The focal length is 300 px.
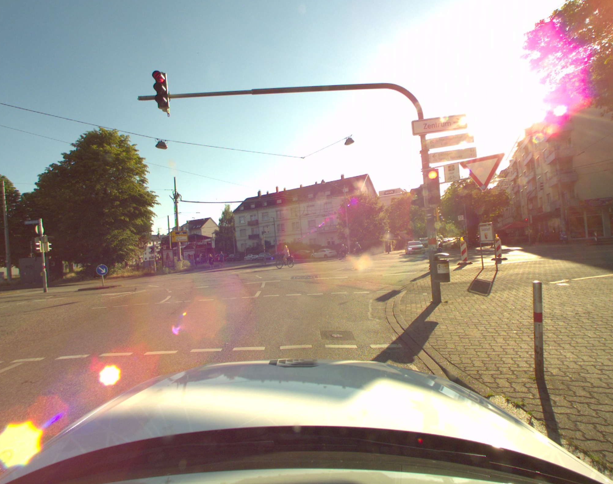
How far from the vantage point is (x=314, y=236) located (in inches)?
2775

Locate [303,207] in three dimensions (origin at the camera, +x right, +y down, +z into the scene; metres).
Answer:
(-1.01, -8.21, 71.64)

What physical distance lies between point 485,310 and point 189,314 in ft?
21.4

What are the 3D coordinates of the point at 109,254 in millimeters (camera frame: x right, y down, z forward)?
(-20676, 1358, 29763)

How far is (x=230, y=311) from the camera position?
7.24 metres

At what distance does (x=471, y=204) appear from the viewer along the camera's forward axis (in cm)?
4252

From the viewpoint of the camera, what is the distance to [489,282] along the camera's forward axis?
351 inches

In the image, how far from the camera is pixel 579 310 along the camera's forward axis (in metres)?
5.36

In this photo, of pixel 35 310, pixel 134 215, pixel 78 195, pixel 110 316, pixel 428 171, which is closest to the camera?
pixel 428 171

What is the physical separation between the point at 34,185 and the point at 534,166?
6289 cm

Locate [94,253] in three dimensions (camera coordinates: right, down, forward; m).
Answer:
(-21.53, 1.11, 28.68)

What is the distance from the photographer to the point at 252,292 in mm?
10155

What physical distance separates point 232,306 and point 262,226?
2775 inches

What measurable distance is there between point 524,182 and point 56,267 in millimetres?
68458

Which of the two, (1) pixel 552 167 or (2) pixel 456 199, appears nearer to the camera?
(1) pixel 552 167

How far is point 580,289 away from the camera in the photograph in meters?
7.04

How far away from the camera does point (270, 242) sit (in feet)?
207

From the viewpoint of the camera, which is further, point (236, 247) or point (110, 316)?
point (236, 247)

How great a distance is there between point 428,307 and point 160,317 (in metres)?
6.35

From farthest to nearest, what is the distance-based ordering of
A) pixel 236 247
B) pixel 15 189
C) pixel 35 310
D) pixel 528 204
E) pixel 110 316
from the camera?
pixel 236 247 > pixel 528 204 > pixel 15 189 > pixel 35 310 > pixel 110 316

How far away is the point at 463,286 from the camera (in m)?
8.75

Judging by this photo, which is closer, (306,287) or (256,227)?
(306,287)

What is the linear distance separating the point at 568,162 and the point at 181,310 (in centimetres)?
4523
